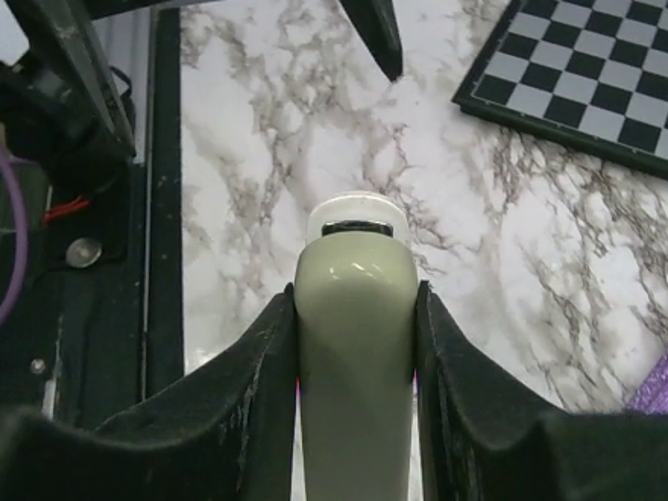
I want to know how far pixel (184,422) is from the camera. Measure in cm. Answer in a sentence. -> Seen from the camera, pixel (184,422) lies at a depth of 7.7 cm.
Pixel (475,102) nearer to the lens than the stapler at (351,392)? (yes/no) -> no
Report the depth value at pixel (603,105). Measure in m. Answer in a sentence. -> From where the picture was taken, pixel (603,105) is about 0.549 m away.
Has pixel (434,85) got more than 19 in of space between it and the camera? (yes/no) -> yes
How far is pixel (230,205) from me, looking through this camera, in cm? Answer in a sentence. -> Pixel (230,205) is at a depth of 55.3 cm.
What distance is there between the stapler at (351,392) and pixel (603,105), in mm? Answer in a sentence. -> The distance of the stapler at (351,392) from pixel (603,105) is about 510 mm.
